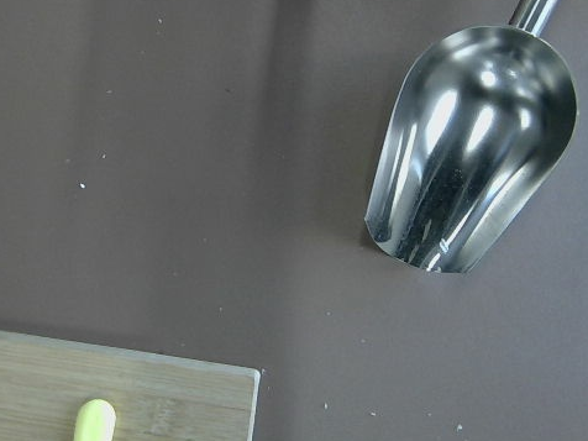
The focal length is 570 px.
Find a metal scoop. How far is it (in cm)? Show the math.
Position in the image: (476, 163)
Opposite edges: (456, 33), (574, 125)
Size in the image = sqrt((574 - 456)^2 + (125 - 33)^2) = 150 px
Real size: about 8.3 cm
Depth = focal length * real size / size in the image = 570 * 8.3 / 150 = 31.5 cm
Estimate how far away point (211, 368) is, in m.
0.34
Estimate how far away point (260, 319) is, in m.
0.36
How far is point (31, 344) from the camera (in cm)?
34.7
